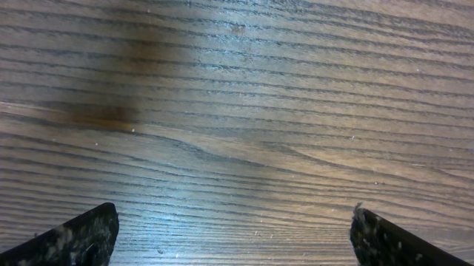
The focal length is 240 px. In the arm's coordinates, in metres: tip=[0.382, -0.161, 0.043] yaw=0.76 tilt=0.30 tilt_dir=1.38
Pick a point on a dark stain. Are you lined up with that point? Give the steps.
Dark stain: at (104, 114)
Going straight down, the gripper lands at: (214, 166)
Gap right in the picture ≈ -0.056 m
Gap up in the picture ≈ 0.034 m
Picture right, in the arm's axes = (cos(yaw), sin(yaw)) = (cos(0.76), sin(0.76)) = (0.725, 0.689)
Picture up, in the arm's axes = (-sin(yaw), cos(yaw)) = (-0.689, 0.725)
Move = gap right · picture right + gap up · picture up = -0.056 · (0.725, 0.689) + 0.034 · (-0.689, 0.725) = (-0.064, -0.014) m
Goal = tip + move = (0.382, -0.161) + (-0.064, -0.014) = (0.318, -0.175) m
Length of the move = √((-0.064)² + (-0.014)²) = 0.066 m
Lined up (within 0.02 m)? 0.066 ≥ 0.02, so no
